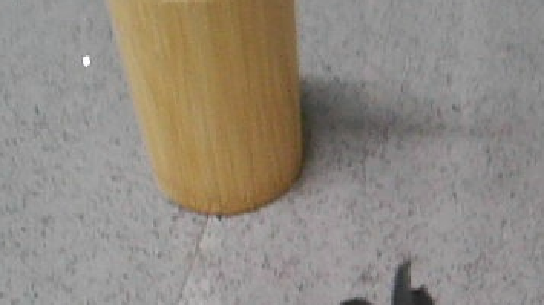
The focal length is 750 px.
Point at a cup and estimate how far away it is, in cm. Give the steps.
Pixel: (206, 39)
Opposite edges: (128, 79), (295, 34)
Size in pixels = √((295 - 128)² + (79 - 34)²) = 173 px
True size ≈ 7.7 cm
Distance from the camera = focal length · true size / size in pixels = 750 · 7.7 / 173 = 33.4 cm
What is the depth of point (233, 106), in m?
0.339
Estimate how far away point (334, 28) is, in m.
0.507
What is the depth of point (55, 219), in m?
0.383
